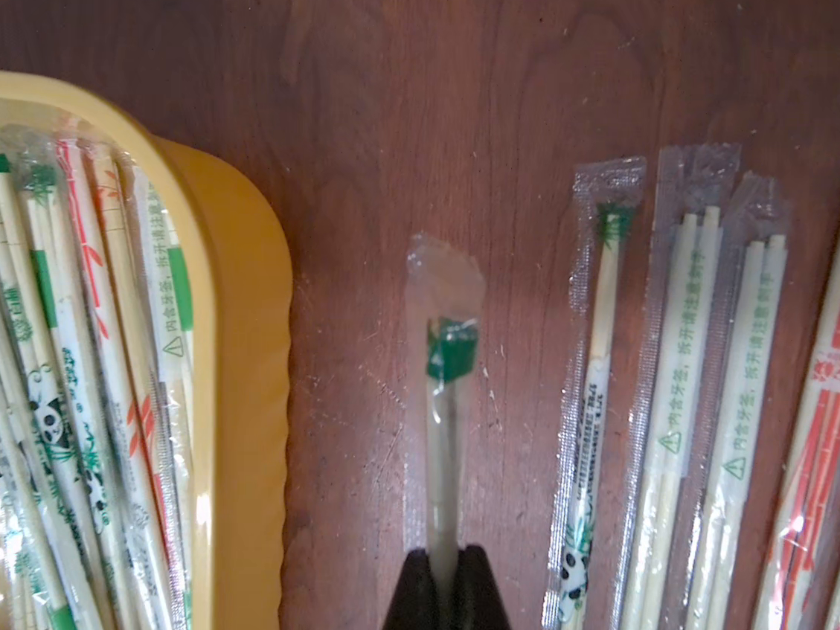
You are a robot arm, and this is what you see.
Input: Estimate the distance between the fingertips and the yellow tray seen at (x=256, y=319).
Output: ~8.5 centimeters
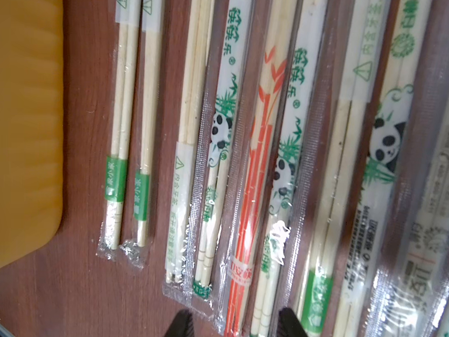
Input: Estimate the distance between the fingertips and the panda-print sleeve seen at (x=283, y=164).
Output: ~6.4 centimeters
